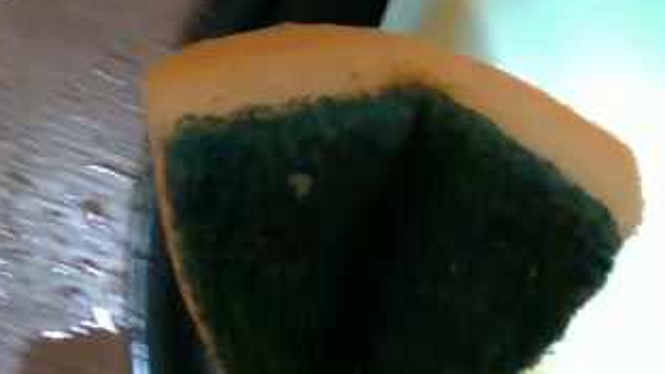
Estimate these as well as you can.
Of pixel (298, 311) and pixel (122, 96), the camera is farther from pixel (122, 96).
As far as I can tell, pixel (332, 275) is 7.1cm from the camera.
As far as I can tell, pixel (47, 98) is 17.2cm from the camera.
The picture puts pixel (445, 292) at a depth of 7.0cm.
